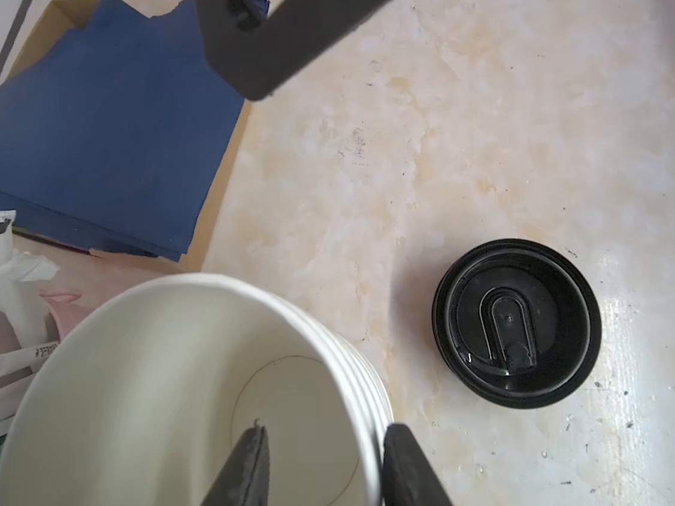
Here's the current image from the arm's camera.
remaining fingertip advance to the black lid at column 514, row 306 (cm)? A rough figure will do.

14 cm

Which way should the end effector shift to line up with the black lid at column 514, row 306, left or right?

Right

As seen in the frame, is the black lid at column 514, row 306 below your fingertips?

No

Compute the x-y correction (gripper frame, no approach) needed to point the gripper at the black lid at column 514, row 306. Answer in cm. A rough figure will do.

Right by 12 cm, down by 7 cm

